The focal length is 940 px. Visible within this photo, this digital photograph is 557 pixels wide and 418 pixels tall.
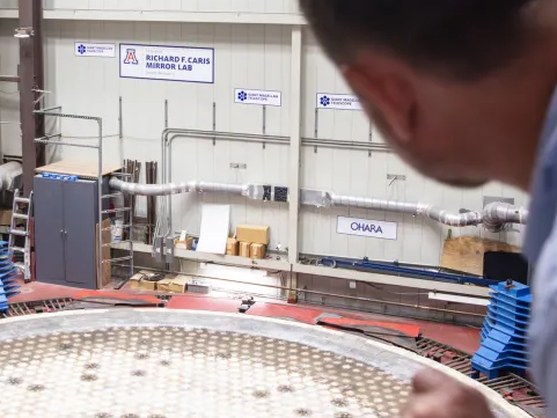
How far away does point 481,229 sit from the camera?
11.3 metres

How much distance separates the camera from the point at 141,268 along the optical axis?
12.6 metres

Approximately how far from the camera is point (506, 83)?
1.05m

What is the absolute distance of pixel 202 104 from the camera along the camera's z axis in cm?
1206

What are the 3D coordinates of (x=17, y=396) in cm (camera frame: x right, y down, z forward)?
(-219, 159, 784)

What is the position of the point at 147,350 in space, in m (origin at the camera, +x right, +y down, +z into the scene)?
(-1.24, 1.33, 8.91)

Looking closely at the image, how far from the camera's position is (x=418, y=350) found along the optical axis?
9480 mm

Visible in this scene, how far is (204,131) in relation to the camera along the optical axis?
1210cm

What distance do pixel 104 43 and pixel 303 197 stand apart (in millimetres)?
3361

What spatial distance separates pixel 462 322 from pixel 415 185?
164 centimetres

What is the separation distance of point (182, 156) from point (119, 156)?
935 millimetres

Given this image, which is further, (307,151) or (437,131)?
(307,151)

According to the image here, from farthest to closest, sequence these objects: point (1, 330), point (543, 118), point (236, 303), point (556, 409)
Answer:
point (236, 303), point (1, 330), point (543, 118), point (556, 409)

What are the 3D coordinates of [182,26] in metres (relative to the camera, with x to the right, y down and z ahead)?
(-1.22, -2.34, 11.92)

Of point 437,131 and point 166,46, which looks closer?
point 437,131

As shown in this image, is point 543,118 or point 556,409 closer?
point 556,409

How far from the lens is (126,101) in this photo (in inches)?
487

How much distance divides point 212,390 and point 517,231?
4531 mm

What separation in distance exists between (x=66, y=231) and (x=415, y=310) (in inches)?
168

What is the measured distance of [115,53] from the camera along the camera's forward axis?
12296 mm

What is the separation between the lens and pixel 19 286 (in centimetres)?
1082

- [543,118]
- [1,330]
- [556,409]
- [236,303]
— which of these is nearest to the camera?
[556,409]

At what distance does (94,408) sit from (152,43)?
5799mm
